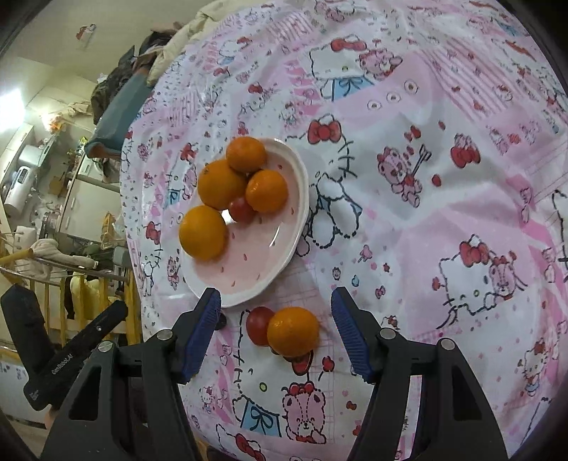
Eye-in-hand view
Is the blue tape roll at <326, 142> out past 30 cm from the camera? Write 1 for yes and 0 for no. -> I can't spot any blue tape roll.
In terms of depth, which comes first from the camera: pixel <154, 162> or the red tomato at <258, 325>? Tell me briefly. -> Should be the red tomato at <258, 325>.
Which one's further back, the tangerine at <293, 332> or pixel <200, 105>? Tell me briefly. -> Looks like pixel <200, 105>.
